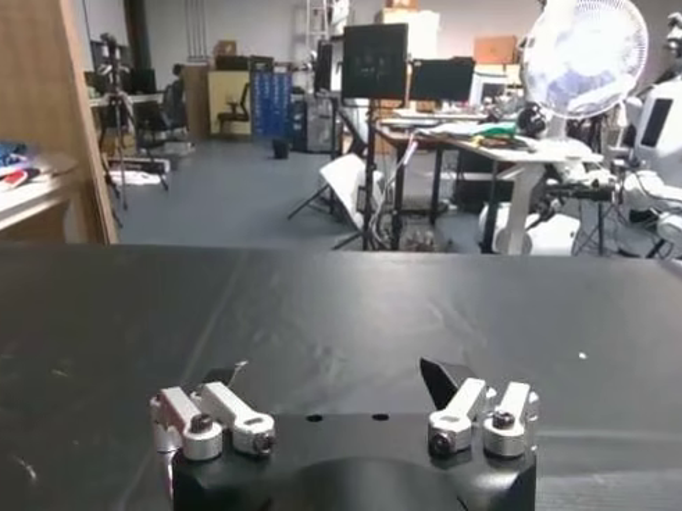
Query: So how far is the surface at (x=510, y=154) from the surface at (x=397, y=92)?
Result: about 76.8 centimeters
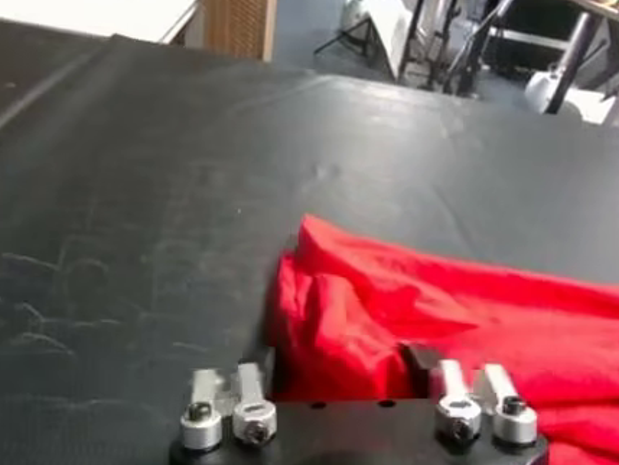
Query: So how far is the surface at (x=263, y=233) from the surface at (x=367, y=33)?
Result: about 342.7 centimeters
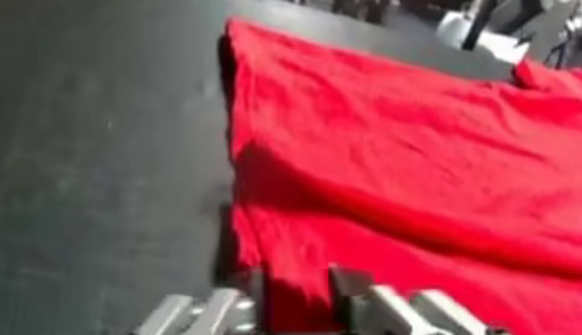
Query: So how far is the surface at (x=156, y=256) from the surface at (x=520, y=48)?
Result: about 289.8 centimeters
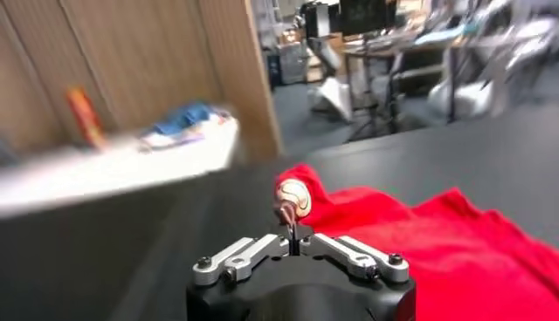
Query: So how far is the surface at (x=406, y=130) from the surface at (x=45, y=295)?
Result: about 279.8 centimeters
